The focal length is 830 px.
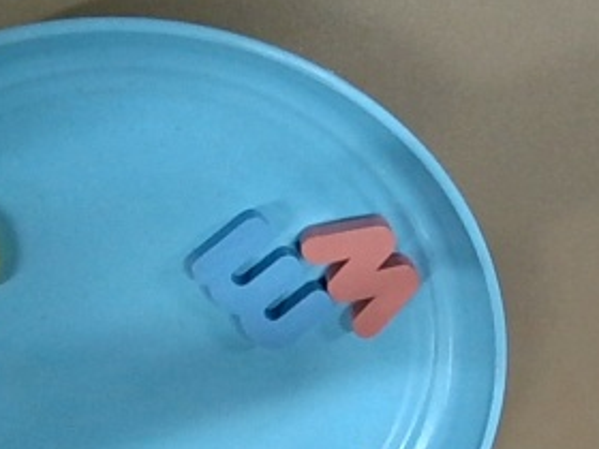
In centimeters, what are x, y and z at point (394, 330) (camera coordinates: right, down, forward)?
(2.8, 3.1, 24.1)

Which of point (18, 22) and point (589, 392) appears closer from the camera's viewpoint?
point (18, 22)

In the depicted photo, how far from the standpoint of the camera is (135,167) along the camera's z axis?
0.219 m

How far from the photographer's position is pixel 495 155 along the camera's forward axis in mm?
235

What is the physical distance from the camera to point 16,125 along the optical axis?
0.210m

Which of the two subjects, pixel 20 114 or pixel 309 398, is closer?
pixel 20 114

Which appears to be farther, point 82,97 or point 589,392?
point 589,392

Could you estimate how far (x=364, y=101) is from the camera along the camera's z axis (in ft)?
0.643

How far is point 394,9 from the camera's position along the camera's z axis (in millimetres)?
217

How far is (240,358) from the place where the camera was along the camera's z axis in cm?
24.1

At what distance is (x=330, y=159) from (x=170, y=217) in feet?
0.148

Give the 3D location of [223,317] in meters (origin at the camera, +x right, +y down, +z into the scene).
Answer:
(-0.021, 0.026, 0.236)

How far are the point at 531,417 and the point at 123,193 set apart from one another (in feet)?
0.485

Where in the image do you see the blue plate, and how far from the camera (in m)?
(127, 48), 0.197 m

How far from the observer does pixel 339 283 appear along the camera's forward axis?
0.749ft

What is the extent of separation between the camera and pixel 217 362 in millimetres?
240

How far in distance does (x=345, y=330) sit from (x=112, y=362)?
65mm

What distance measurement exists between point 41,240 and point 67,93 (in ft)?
0.133
